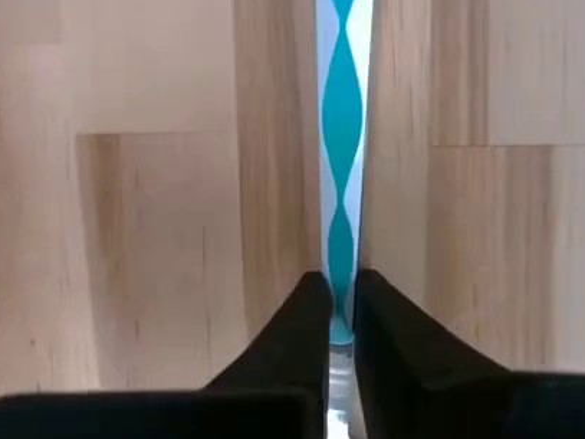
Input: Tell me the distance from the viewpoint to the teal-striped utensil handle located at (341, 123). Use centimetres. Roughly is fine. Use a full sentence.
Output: Along the camera's viewing axis, the teal-striped utensil handle located at (341, 123) is 10 cm out.
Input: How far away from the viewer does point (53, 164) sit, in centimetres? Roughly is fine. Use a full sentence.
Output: The camera is separated from point (53, 164) by 11 cm.
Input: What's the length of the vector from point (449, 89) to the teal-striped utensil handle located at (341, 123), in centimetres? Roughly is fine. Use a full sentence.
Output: Between point (449, 89) and the teal-striped utensil handle located at (341, 123), the distance is 2 cm.
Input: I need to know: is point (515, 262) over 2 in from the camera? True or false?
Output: True
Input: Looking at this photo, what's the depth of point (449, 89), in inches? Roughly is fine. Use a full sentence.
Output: Point (449, 89) lies at roughly 4 in from the camera.
